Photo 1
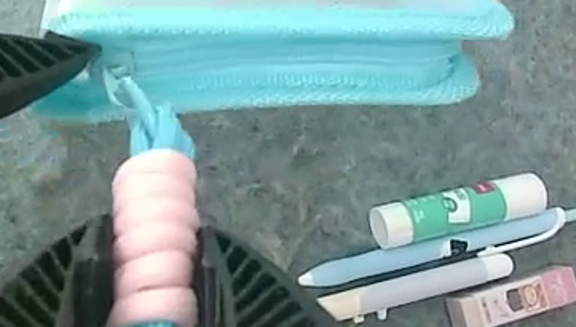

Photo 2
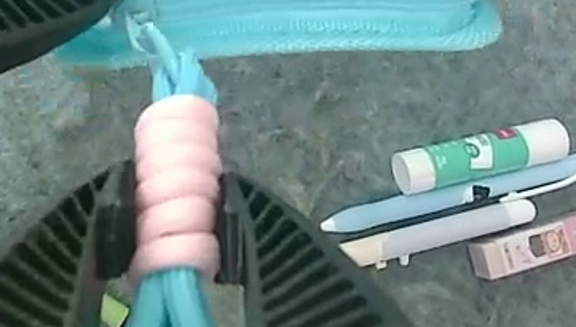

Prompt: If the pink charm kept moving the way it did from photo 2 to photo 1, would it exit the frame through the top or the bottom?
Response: the bottom

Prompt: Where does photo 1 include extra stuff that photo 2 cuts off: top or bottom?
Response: top

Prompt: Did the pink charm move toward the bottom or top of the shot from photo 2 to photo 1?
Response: bottom

